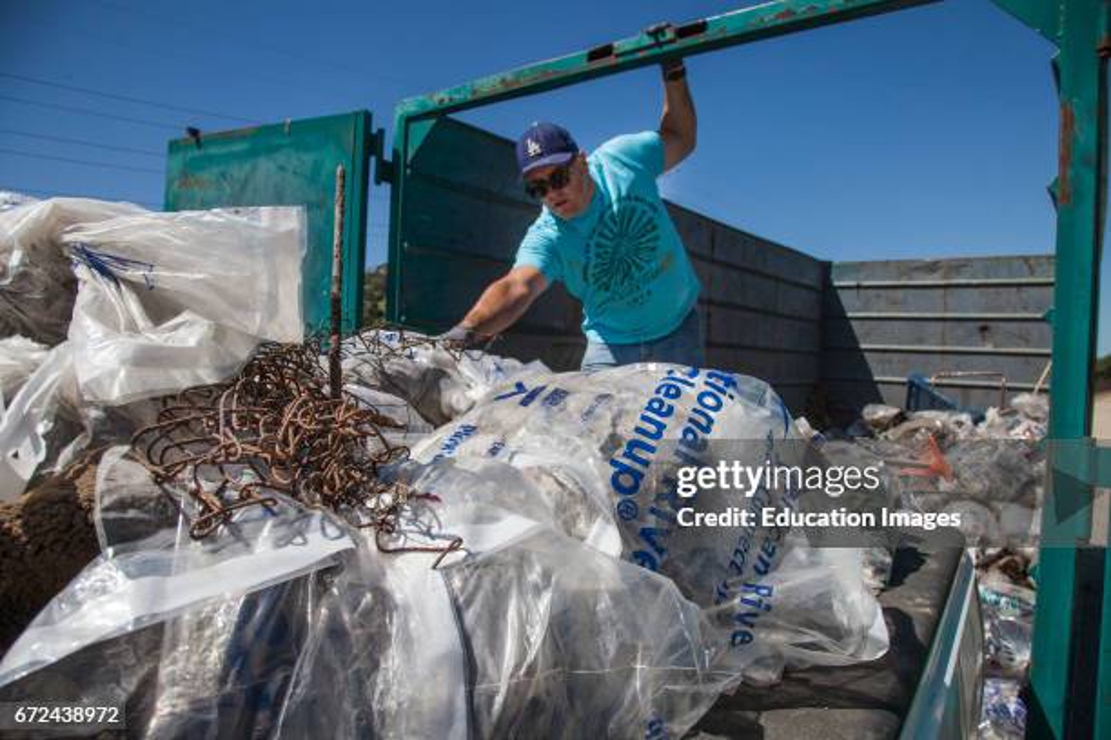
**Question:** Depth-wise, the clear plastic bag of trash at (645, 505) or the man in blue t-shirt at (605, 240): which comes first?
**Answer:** The clear plastic bag of trash, it seems.

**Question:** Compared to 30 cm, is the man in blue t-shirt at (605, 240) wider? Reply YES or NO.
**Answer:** YES

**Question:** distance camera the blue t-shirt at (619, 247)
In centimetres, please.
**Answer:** Roughly 286.6 cm from the viewpoint.

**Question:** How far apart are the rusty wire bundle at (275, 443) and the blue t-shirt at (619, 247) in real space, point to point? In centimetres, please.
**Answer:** 158.9 cm or so.

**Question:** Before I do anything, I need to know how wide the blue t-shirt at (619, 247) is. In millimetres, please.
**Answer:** The blue t-shirt at (619, 247): about 517 mm.

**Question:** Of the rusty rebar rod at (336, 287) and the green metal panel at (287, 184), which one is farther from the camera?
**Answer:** The green metal panel, it's more distant.

